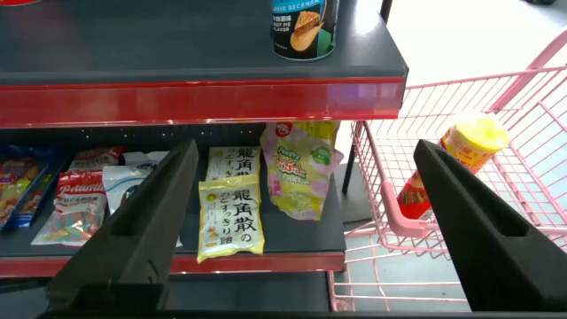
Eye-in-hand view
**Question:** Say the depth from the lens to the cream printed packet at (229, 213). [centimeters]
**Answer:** Roughly 60.7 cm.

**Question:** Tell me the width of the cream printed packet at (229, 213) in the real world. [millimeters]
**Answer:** Roughly 123 mm.

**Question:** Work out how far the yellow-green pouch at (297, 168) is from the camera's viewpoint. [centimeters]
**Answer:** Roughly 54.0 cm.

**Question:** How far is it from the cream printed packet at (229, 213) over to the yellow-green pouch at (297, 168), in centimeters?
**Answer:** Roughly 18.1 cm.

